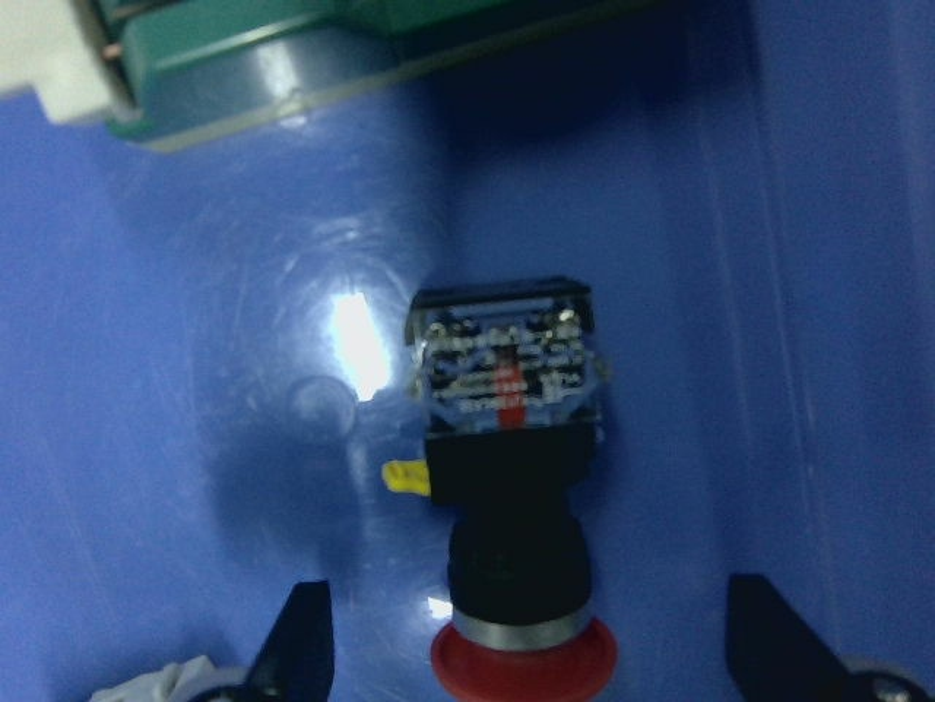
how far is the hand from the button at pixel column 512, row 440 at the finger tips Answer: Distance is 5.5cm.
